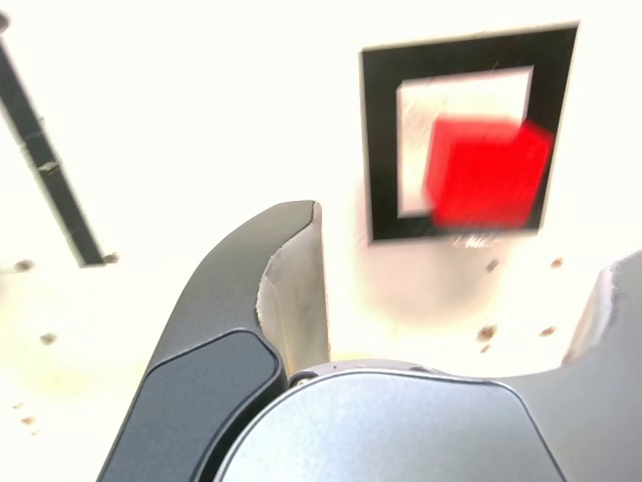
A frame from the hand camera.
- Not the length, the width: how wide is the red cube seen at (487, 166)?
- 5.2 cm.
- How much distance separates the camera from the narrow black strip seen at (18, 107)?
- 20.5 cm.
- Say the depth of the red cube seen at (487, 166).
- 16.6 cm.
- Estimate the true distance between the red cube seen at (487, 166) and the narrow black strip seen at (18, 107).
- 23.7 cm.
